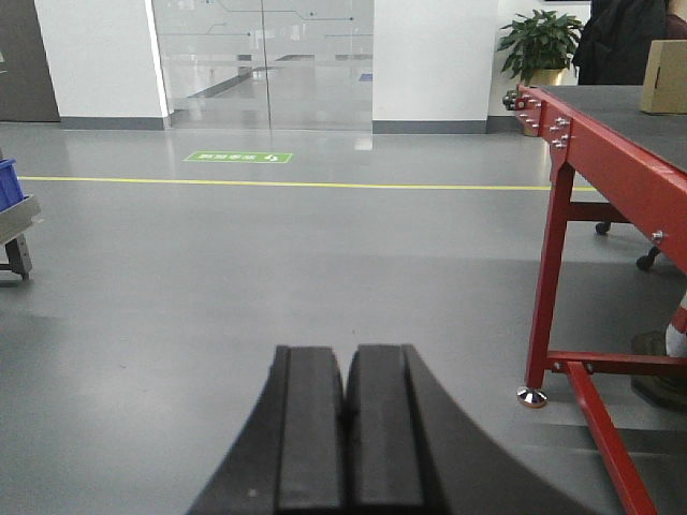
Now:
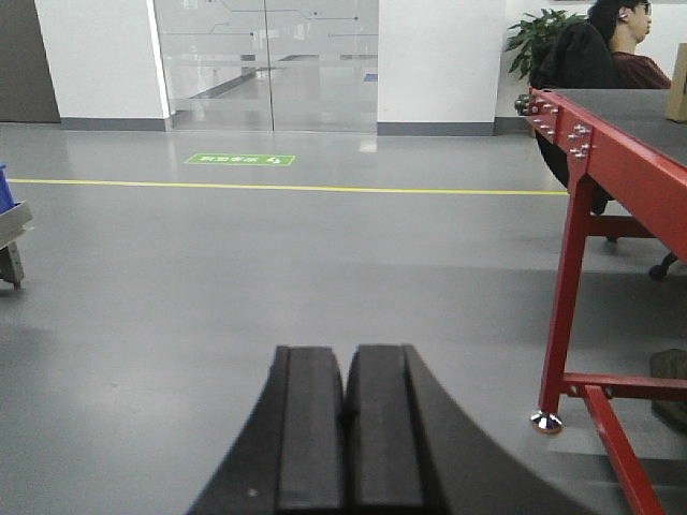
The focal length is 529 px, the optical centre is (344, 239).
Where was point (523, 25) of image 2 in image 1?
[514, 25]
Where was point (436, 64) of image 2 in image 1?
[429, 64]
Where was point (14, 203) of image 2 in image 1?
[23, 196]
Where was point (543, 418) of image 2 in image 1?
[529, 394]
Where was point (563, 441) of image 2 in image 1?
[547, 414]
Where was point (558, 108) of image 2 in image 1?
[542, 103]
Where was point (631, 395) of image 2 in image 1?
[611, 370]
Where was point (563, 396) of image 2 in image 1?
[547, 372]
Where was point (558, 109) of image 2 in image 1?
[542, 104]
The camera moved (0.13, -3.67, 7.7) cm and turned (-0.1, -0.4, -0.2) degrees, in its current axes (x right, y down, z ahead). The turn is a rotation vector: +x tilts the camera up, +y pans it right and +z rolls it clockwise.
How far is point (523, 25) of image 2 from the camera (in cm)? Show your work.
In image 1: (514, 25)
Lens distortion: small
Without the rotation = (514, 25) rotated by (0.1, 0.4, 0.2) degrees = (519, 24)
Shift in x = 519 − 523 = -4 px, too small to triangulate
Depth ≈ 387.5 cm
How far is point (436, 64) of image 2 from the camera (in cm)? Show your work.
In image 1: (429, 64)
Lens distortion: small
Without the rotation = (429, 64) rotated by (0.1, 0.4, 0.2) degrees = (433, 63)
Shift in x = 433 − 436 = -3 px, too small to triangulate
Depth ≈ 405.8 cm
